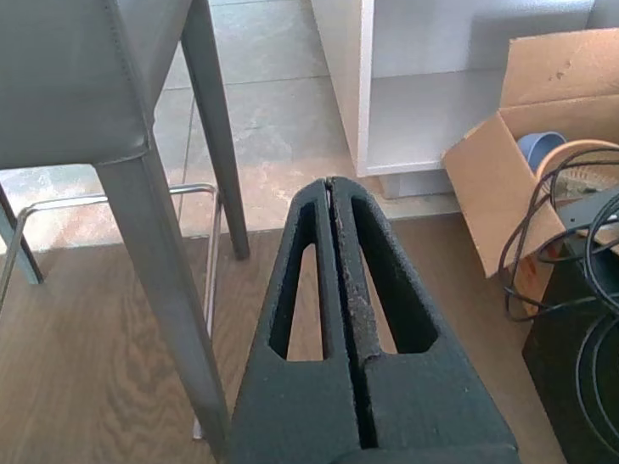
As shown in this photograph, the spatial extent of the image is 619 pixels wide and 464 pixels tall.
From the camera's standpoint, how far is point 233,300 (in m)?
0.935

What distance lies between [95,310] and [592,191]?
84.4 cm

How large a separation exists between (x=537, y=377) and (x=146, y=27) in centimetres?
69.6

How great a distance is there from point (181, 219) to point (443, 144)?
530mm

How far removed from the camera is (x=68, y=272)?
0.997 m

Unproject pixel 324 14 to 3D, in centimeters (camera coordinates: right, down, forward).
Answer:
(3.5, -52.5, 129.7)

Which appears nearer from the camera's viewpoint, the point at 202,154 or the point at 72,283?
the point at 72,283

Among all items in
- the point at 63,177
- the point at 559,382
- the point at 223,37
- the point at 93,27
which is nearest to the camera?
the point at 93,27

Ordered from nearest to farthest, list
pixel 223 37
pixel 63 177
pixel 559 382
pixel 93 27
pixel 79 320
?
pixel 93 27 → pixel 559 382 → pixel 79 320 → pixel 63 177 → pixel 223 37

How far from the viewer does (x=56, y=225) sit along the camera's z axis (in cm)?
109.0

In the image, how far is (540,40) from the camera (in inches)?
33.15

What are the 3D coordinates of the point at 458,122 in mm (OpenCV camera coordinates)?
(292, -218, 1084)

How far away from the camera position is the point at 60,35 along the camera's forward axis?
295 millimetres

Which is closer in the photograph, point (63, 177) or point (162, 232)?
point (162, 232)

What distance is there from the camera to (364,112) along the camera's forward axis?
3.065ft

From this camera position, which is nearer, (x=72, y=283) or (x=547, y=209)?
(x=547, y=209)

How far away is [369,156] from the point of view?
1.020 m

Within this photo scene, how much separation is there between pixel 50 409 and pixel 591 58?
99.8 centimetres

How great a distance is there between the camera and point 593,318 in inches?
24.52

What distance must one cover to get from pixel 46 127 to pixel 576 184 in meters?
0.796

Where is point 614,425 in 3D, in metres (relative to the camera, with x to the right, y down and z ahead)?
(0.321, 0.205, 0.593)

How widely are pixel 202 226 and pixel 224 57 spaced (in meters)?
0.729

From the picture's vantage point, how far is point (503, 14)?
45.21 inches
